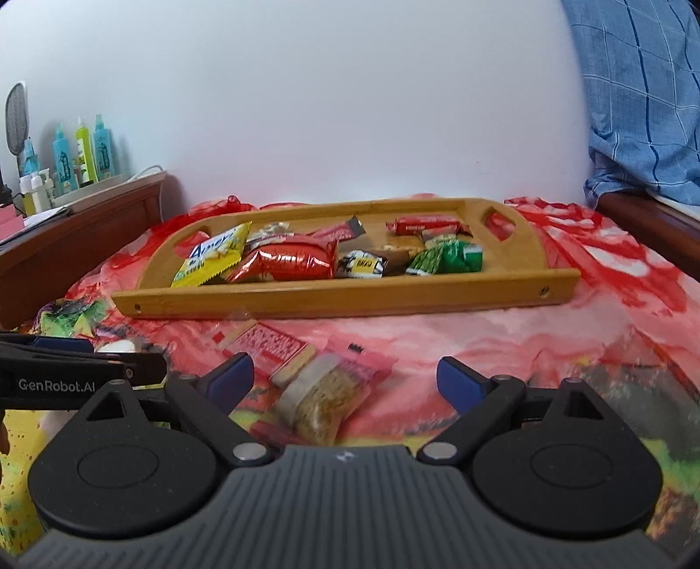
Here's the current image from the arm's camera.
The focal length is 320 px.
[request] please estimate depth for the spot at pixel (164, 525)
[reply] About 1.3 inches from the camera.
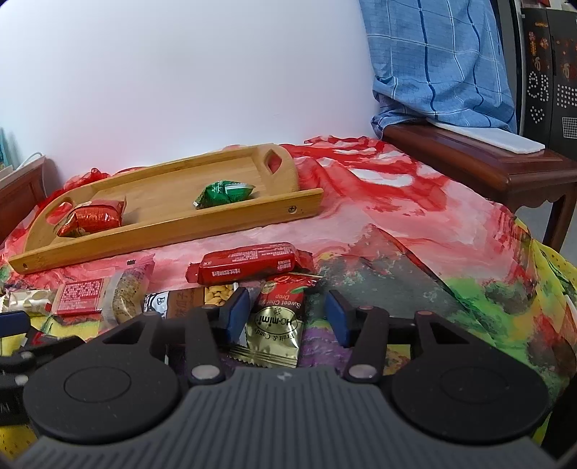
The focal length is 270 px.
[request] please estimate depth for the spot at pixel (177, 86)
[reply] About 21.9 inches from the camera.
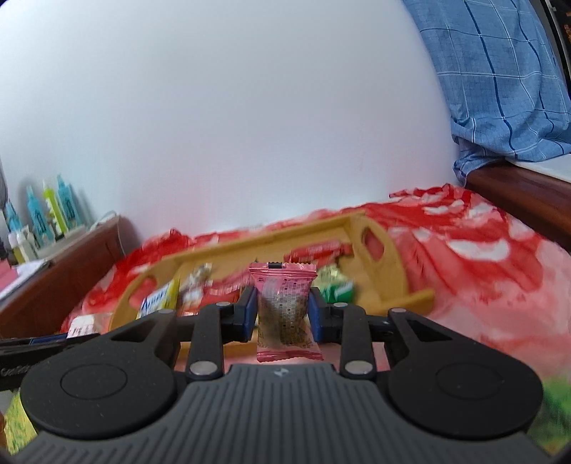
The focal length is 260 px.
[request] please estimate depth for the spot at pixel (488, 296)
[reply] About 7.9 inches from the camera.
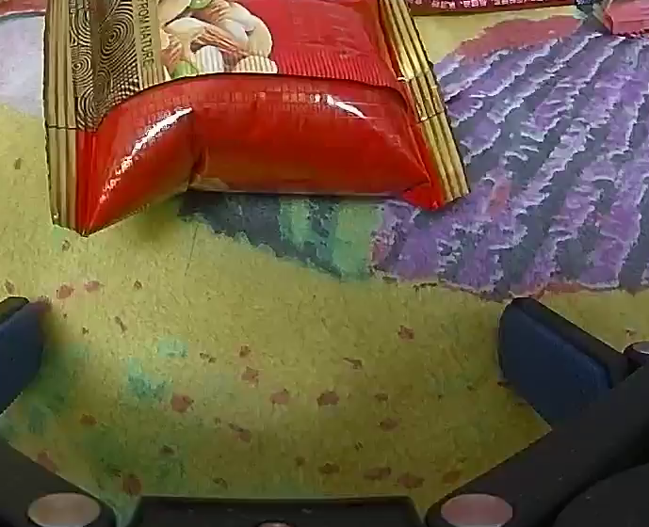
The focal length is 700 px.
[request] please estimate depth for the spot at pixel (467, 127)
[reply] About 6.9 inches from the camera.
